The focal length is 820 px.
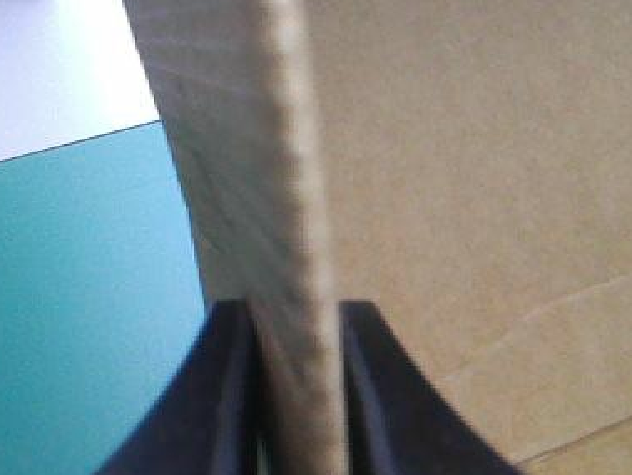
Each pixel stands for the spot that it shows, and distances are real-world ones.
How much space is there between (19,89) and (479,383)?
3.793 ft

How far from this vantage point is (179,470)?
0.255ft

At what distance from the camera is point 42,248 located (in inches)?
21.12

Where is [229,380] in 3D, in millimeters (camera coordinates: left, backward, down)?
(10, -95, 16)

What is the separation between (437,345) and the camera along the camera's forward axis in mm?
195

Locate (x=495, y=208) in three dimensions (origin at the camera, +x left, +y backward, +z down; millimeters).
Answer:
(-41, -192, -7)

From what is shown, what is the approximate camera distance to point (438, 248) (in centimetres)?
19.0

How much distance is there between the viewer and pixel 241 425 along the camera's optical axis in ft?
0.296

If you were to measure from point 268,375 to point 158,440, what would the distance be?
0.99 inches

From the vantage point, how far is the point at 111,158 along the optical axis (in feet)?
1.891

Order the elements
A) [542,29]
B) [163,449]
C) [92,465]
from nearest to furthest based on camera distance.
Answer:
[163,449] < [542,29] < [92,465]

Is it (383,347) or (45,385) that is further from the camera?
(45,385)

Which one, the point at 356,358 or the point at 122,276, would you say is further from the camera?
the point at 122,276

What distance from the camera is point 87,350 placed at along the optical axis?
498mm

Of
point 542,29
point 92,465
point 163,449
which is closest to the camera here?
point 163,449

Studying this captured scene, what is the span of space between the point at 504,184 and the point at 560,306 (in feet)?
0.111

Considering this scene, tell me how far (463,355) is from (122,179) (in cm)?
41.1

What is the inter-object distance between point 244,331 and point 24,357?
1.394 ft

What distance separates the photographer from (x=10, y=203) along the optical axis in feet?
1.824

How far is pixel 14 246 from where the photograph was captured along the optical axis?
537 mm

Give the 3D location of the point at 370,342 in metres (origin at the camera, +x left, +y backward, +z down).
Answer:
(-0.007, -0.104, 0.013)

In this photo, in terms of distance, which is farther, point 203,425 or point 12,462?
point 12,462

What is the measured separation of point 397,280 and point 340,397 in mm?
96
